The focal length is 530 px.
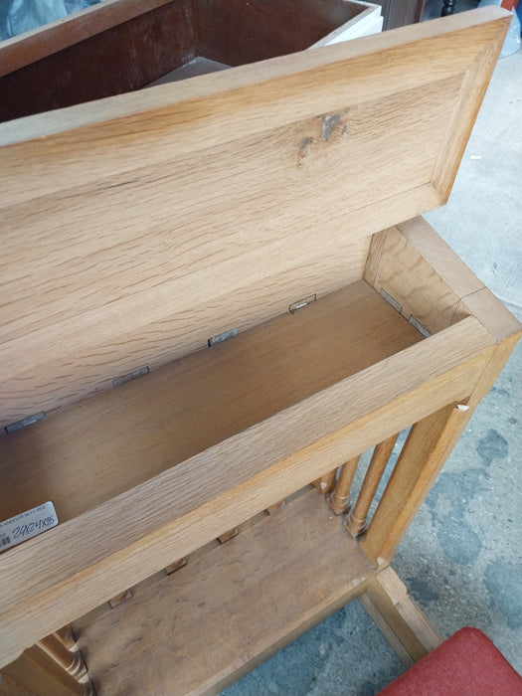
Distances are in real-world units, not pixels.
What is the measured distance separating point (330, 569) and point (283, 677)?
27 centimetres

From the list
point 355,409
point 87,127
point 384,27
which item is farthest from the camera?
point 384,27

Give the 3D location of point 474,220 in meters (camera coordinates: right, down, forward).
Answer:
(0.78, -0.47, 1.94)

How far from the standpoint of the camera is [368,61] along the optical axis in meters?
0.44

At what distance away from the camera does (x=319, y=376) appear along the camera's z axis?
0.68 meters

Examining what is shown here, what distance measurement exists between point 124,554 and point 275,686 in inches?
32.1

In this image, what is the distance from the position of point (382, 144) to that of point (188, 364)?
342 mm

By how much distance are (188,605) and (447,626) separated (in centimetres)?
57

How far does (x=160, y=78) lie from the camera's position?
108 centimetres

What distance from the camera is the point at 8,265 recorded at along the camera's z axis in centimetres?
39

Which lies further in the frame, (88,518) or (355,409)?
(355,409)

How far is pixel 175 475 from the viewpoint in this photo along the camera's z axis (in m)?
0.48

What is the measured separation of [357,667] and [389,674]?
0.06 metres

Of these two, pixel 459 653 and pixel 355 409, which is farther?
pixel 459 653

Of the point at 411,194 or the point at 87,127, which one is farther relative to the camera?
the point at 411,194

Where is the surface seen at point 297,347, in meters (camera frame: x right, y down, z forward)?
(0.05, 0.00, 0.70)

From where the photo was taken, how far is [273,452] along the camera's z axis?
50cm

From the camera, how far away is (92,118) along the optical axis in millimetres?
347

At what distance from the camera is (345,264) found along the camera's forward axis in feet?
2.44

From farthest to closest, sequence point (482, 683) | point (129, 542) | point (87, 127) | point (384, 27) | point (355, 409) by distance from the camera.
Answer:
1. point (384, 27)
2. point (482, 683)
3. point (355, 409)
4. point (129, 542)
5. point (87, 127)

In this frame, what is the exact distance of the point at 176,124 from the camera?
378 mm

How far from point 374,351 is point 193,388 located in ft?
0.79

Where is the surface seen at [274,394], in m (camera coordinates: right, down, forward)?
(0.02, 0.06, 0.66)
